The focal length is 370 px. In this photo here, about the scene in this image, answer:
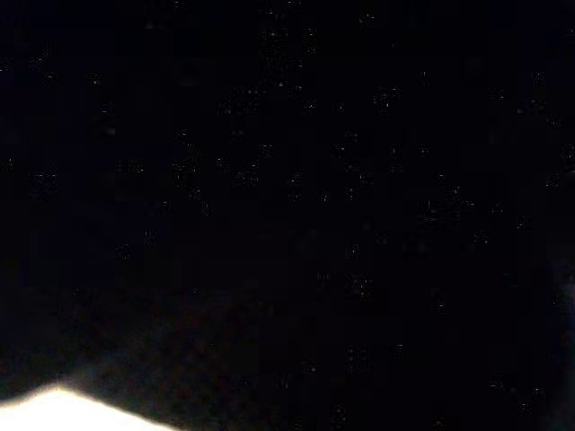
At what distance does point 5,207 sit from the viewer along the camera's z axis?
11.4cm

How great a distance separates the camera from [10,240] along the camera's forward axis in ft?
0.384

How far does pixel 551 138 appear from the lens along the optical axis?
8.4 cm

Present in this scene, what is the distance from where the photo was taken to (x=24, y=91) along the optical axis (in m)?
0.108

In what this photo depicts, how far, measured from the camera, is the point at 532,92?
80 millimetres

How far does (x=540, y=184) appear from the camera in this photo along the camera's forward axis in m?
0.086

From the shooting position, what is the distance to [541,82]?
0.080m

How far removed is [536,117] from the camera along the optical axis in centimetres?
8.2

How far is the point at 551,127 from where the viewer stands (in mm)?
83
